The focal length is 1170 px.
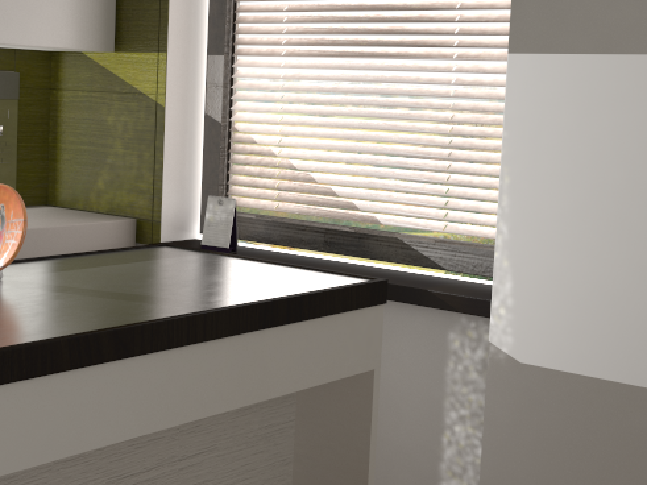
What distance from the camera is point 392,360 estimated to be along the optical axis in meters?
3.31

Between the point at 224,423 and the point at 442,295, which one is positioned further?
the point at 442,295

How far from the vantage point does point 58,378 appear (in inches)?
70.9

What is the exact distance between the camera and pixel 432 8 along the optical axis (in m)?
3.36

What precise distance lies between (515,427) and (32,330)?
150cm

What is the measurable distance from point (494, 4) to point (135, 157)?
1290 millimetres

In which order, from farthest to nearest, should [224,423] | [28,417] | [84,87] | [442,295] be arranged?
[84,87], [442,295], [224,423], [28,417]

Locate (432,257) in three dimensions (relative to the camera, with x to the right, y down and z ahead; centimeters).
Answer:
(31, 4, 339)

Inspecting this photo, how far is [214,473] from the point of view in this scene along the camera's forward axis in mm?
2477

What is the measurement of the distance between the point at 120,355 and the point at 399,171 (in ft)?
5.65

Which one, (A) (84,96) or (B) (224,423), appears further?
(A) (84,96)

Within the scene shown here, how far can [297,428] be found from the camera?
2695 mm

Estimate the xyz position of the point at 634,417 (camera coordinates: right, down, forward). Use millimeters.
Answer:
(716, 403, 2800)

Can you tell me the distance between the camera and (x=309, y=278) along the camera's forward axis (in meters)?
2.53

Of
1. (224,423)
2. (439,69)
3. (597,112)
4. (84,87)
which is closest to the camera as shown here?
(224,423)

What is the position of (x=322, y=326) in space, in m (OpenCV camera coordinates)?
(0.00, 0.17, 2.38)

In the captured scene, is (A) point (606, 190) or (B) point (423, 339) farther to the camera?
(B) point (423, 339)

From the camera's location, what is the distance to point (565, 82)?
9.28 feet

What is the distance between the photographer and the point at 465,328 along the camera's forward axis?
3167 mm

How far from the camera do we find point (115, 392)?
6.26 ft

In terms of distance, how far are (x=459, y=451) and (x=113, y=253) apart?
1116mm

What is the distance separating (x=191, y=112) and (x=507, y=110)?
128 cm

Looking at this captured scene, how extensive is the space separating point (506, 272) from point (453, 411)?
0.47 metres
